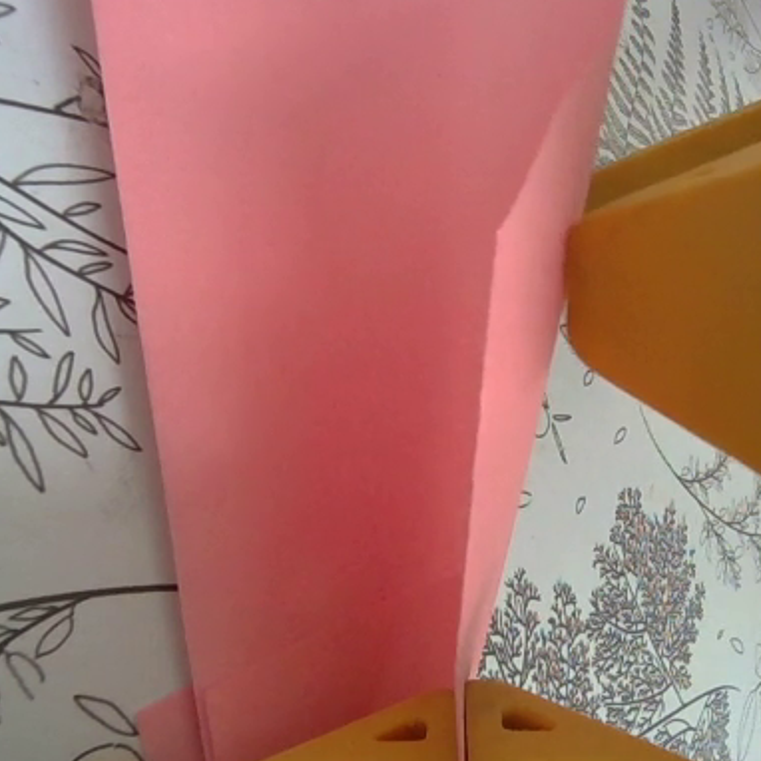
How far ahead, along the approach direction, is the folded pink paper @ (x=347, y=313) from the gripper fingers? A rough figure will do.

1 cm

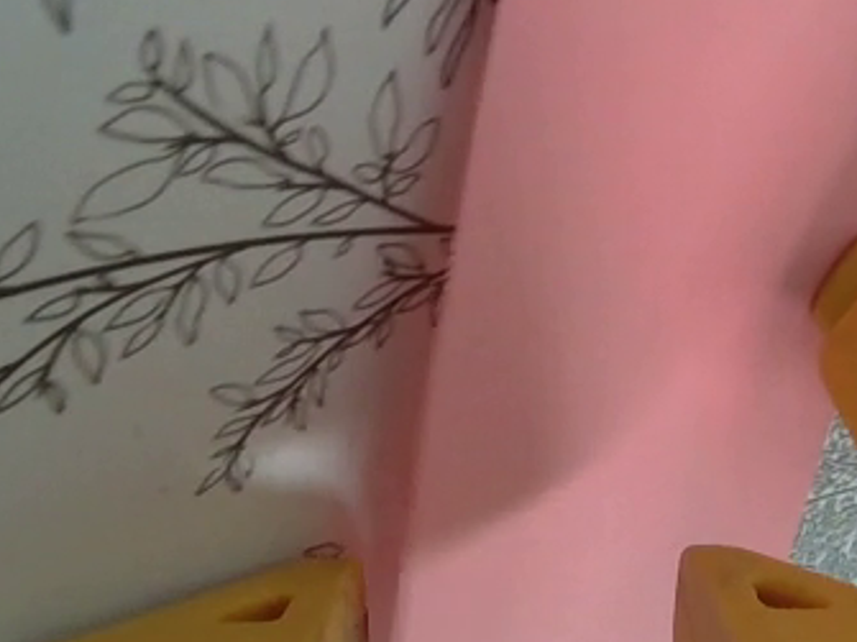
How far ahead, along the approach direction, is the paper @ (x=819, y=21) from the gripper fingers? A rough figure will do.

4 cm

